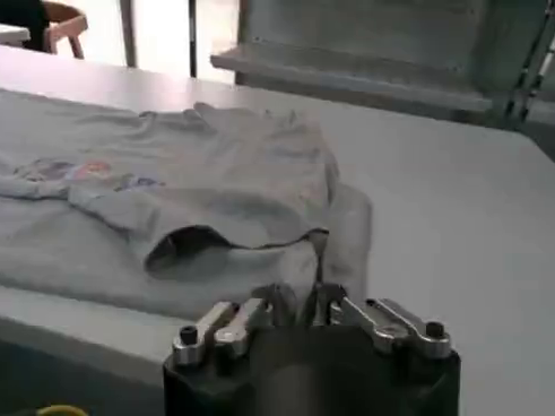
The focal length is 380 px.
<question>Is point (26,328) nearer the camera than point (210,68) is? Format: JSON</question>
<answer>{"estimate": true}</answer>
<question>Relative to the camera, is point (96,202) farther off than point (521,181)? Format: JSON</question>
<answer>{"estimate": false}</answer>
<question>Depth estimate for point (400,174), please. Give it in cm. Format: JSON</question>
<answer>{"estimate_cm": 45.4}</answer>
